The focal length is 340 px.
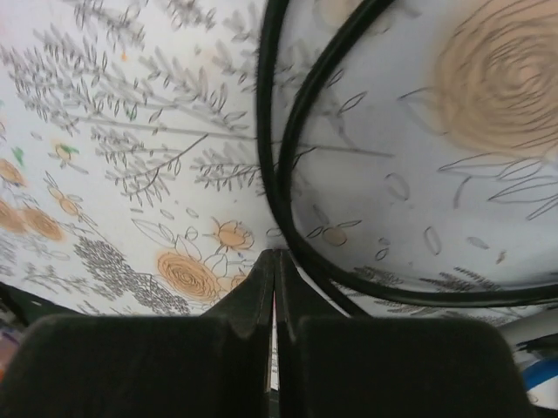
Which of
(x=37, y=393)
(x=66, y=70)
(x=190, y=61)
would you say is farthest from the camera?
(x=66, y=70)

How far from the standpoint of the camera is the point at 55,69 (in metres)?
0.13

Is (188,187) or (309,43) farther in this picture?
(188,187)

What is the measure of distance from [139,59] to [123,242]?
0.11 m

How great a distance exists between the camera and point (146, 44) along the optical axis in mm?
108

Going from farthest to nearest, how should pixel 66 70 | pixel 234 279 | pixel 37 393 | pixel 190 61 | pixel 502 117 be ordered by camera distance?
pixel 234 279, pixel 66 70, pixel 190 61, pixel 502 117, pixel 37 393

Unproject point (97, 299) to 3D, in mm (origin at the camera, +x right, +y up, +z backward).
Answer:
(-141, -67, -263)

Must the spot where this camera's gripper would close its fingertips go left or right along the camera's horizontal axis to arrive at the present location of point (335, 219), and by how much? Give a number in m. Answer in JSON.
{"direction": "right", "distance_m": 0.022}

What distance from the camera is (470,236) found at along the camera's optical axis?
0.11 metres

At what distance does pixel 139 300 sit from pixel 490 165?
0.729ft

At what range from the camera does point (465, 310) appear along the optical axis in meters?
0.13

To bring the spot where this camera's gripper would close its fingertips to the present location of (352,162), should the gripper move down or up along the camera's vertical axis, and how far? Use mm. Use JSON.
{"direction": "up", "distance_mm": 35}

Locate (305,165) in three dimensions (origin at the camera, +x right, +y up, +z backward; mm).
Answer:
(9, 16, -116)

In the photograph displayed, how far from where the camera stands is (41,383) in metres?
0.03

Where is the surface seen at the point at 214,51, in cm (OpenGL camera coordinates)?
(-2.0, 4.8, -10.2)

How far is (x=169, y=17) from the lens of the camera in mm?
100

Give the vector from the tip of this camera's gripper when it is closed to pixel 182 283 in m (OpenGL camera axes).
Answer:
(-0.055, -0.022, -0.049)

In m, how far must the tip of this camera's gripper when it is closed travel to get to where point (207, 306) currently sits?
0.08

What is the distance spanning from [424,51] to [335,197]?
53mm

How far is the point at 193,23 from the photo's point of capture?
0.322 ft

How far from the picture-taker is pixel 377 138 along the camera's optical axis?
0.330ft

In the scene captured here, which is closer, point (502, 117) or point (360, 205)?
point (502, 117)

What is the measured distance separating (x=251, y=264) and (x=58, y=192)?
11.4 centimetres

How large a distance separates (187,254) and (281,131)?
0.311 ft

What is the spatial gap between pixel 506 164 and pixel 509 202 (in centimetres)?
1.3

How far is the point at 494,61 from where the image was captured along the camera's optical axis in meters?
0.08

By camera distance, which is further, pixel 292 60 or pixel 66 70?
pixel 66 70
